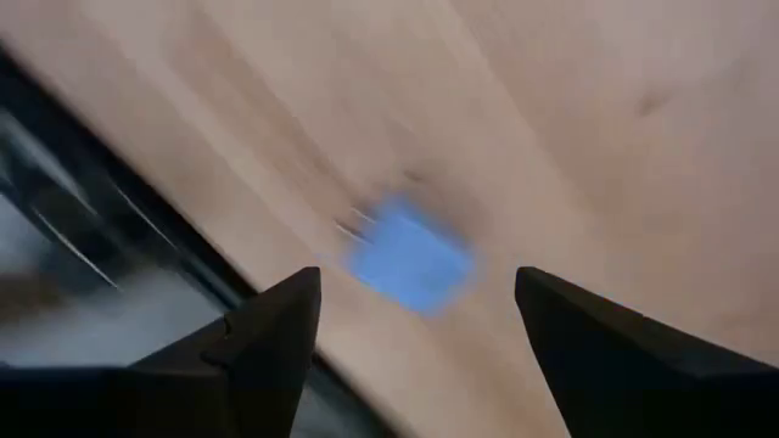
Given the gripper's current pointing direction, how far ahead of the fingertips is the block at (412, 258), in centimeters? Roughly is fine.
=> 10
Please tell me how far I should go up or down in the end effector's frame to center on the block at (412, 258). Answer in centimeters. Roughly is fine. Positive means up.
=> -4
